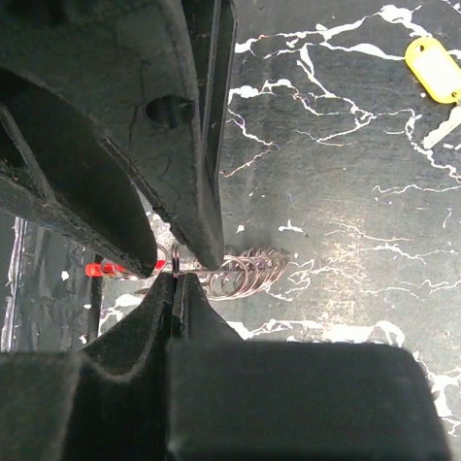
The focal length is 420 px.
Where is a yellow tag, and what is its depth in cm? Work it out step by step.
Location: (428, 58)
Endpoints: (414, 40), (458, 99)
Size in pixels = sqrt((458 - 414)^2 + (99 - 40)^2) = 74 px
Real size: about 4.8 cm
Distance from the camera = focal length * real size / size in pixels = 420 * 4.8 / 74 = 27.2 cm
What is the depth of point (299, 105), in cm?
29.3
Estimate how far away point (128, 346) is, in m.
0.080
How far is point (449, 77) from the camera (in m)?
0.269
